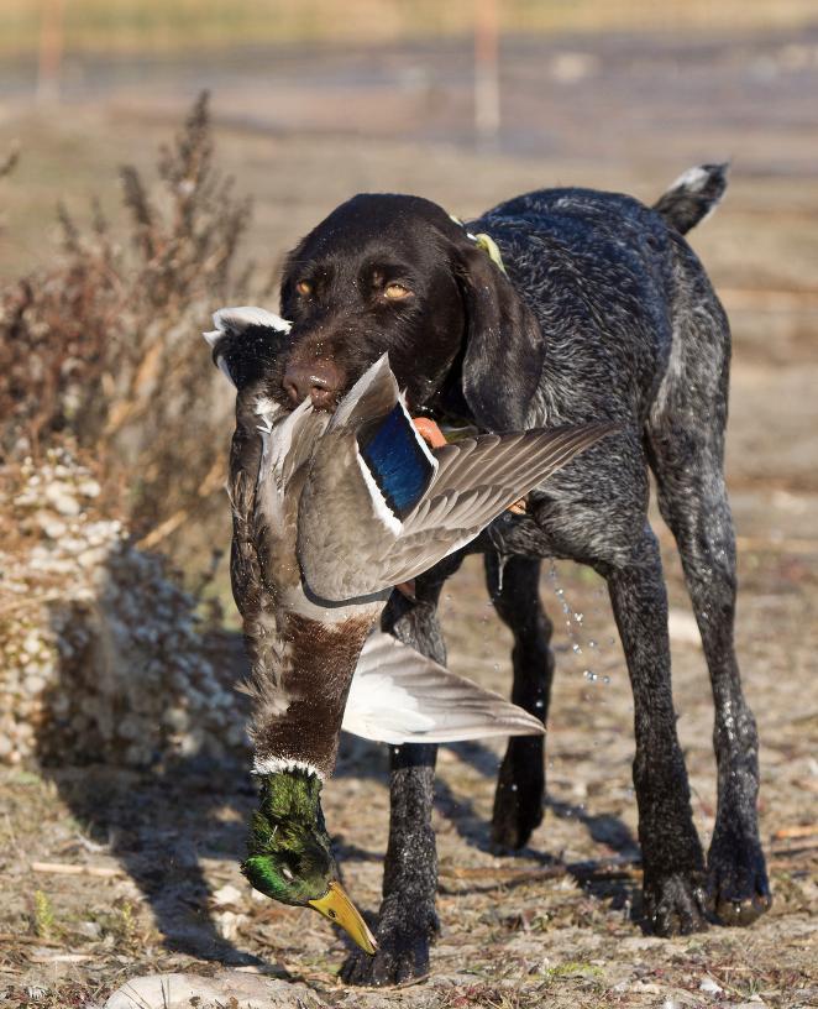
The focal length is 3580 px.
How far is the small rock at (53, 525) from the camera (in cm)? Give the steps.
Edge pixels: (36, 524), (67, 524)
True size ~ 9.9 cm
Apparent size = 67 - 36 = 31 px
Depth = focal length * true size / apparent size = 3580 * 9.9 / 31 = 1143.3 cm
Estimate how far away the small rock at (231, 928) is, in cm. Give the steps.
Edge pixels: (214, 920), (248, 920)
True size ~ 8.8 cm
Apparent size = 248 - 214 = 34 px
Depth = focal length * true size / apparent size = 3580 * 8.8 / 34 = 926.6 cm
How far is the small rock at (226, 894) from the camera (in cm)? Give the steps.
Edge pixels: (211, 895), (242, 895)
True size ~ 8.7 cm
Apparent size = 242 - 211 = 31 px
Depth = focal length * true size / apparent size = 3580 * 8.7 / 31 = 1004.7 cm
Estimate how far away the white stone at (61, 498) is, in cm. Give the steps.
Edge pixels: (45, 502), (79, 502)
True size ~ 10.7 cm
Apparent size = 79 - 45 = 34 px
Depth = focal length * true size / apparent size = 3580 * 10.7 / 34 = 1126.6 cm
